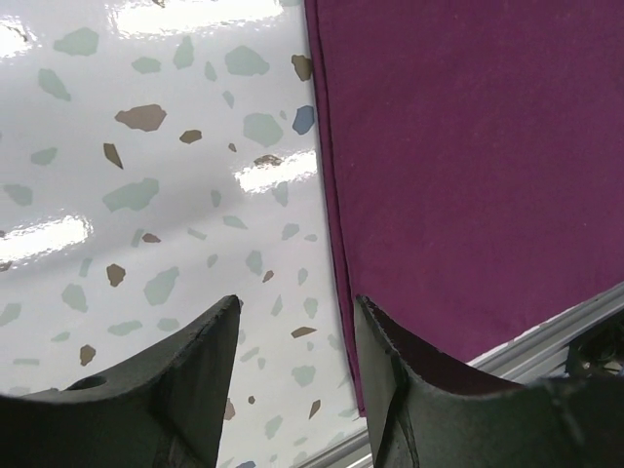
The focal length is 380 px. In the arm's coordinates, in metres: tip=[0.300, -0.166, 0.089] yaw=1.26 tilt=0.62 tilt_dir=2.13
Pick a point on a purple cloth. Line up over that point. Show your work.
Purple cloth: pixel (471, 121)
Where the gripper would land: (244, 232)
Gap right in the picture: about 0.157 m
Gap up in the picture: about 0.057 m
Picture right, in the arm's axes = (cos(yaw), sin(yaw)) = (cos(1.26), sin(1.26)) = (0.306, 0.952)
Picture up, in the arm's axes = (-sin(yaw), cos(yaw)) = (-0.952, 0.306)
Move = gap right * picture right + gap up * picture up = 0.157 * (0.306, 0.952) + 0.057 * (-0.952, 0.306) = (-0.006, 0.167) m
Target = tip + move = (0.300, -0.166) + (-0.006, 0.167) = (0.294, 0.001) m
Distance to move = sqrt((-0.006)^2 + 0.167^2) = 0.167 m
Lined up before moving (within 0.02 m)? 0.167 >= 0.02, so no
